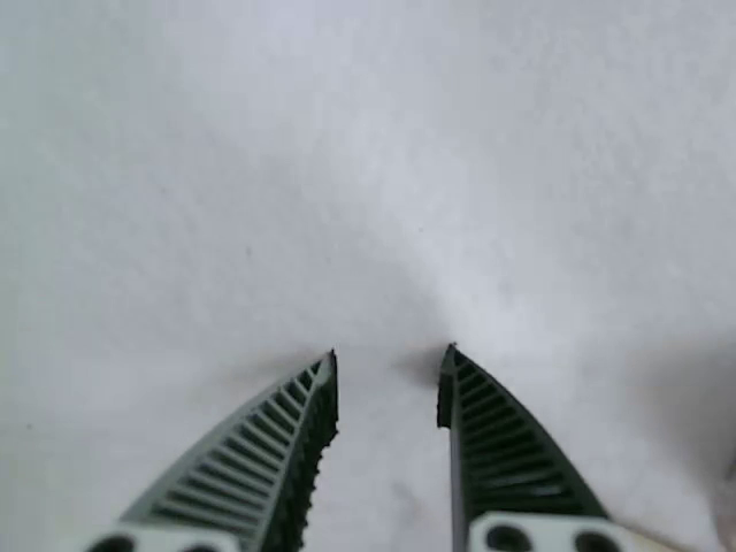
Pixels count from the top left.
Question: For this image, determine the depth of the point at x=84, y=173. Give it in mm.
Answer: around 122 millimeters

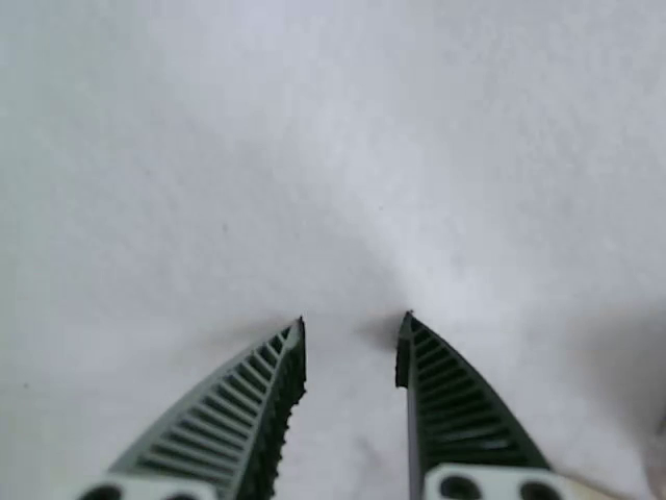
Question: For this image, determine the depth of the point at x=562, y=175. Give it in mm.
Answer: around 122 millimeters

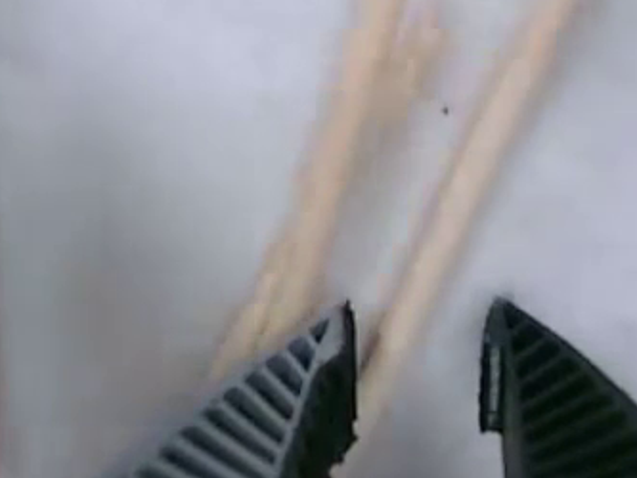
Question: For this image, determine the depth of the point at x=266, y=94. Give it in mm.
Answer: around 125 millimeters

